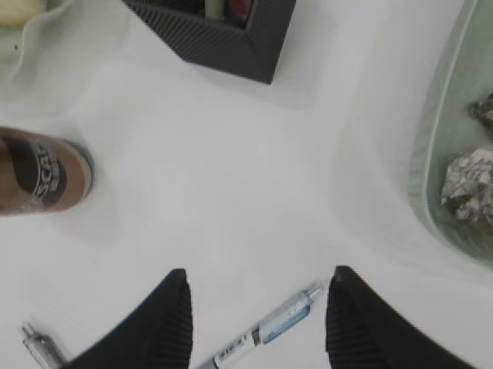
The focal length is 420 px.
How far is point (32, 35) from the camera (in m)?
0.302
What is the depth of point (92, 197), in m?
0.331
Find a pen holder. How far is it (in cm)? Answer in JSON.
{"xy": [246, 52], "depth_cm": 23.9}
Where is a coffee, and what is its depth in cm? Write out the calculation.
Position in the image: (35, 172)
Endpoints: (37, 134), (37, 212)
Size in pixels = 212 − 134 = 78 px
Actual size ≈ 5.1 cm
Depth = focal length × actual size / size in pixels = 420 × 5.1 / 78 = 27.5 cm
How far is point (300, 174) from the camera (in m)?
0.309
